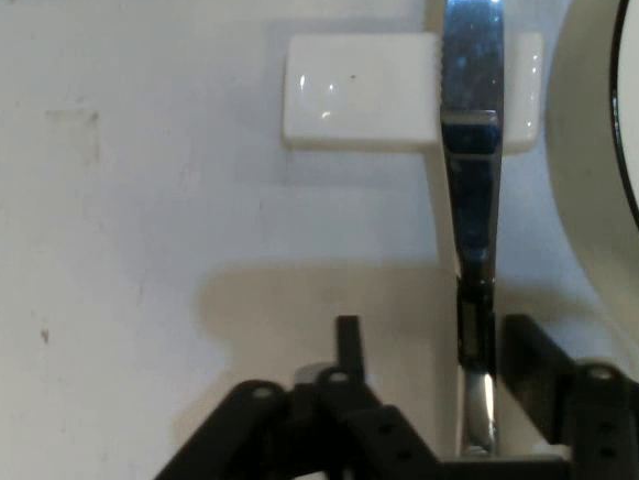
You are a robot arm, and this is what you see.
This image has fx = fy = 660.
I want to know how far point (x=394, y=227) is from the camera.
208 millimetres
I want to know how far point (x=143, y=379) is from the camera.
227 millimetres
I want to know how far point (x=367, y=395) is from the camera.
128 millimetres
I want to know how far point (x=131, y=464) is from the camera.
230 millimetres
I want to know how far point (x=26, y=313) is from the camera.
234 millimetres
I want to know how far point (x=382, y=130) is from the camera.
193 millimetres
